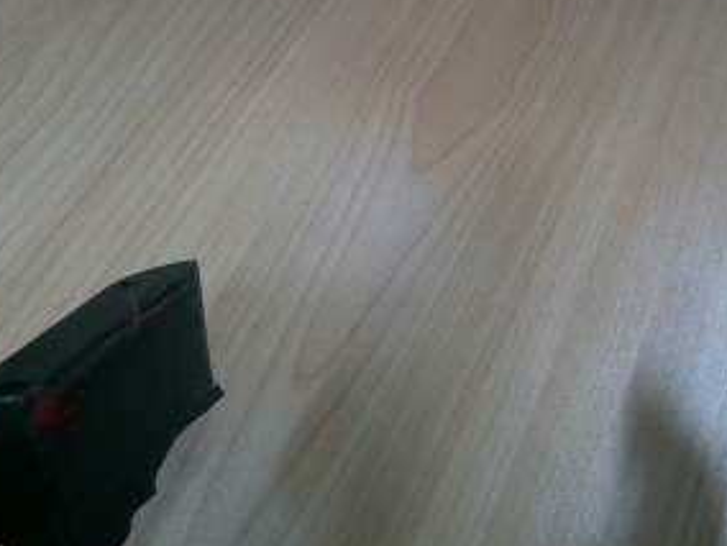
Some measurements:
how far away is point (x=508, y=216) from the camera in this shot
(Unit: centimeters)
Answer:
13.0 cm
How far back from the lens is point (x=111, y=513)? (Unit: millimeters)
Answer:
73 mm
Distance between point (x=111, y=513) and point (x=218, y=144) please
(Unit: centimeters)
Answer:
10.5 cm
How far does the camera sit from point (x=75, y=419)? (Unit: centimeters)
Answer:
6.7 cm
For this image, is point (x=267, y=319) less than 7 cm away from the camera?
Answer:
no
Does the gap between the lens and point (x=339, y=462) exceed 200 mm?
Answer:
no
